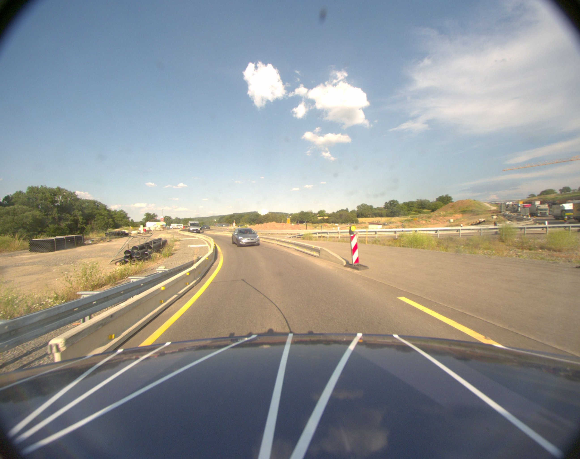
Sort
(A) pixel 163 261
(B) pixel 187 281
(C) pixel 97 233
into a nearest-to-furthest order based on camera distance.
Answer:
(B) pixel 187 281, (A) pixel 163 261, (C) pixel 97 233

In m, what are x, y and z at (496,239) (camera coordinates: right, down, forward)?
(19.42, 0.68, 19.25)

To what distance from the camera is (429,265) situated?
728cm

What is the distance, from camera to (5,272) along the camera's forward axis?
1052 centimetres

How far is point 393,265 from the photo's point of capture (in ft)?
25.7

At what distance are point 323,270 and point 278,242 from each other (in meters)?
9.49

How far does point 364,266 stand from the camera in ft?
25.8

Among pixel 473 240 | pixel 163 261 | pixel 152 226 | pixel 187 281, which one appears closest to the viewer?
pixel 187 281

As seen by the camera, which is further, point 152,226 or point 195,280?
point 152,226

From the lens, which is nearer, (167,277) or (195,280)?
(167,277)

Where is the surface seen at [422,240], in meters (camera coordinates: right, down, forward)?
(8.89, 0.59, 13.83)

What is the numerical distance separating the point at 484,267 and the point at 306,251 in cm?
712

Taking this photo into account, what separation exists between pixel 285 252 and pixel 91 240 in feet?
89.6

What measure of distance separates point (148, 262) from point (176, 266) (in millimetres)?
3646

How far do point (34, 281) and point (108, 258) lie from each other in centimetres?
513

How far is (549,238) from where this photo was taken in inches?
549

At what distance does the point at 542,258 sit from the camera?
10678 millimetres

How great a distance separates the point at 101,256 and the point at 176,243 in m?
6.89

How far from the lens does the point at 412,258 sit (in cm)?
881

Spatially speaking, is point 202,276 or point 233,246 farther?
point 233,246

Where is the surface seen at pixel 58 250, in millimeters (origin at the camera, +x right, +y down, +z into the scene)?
(-20001, 1647, 17544)

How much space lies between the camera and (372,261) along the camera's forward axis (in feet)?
28.2

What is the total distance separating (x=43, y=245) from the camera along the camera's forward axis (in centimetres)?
1643
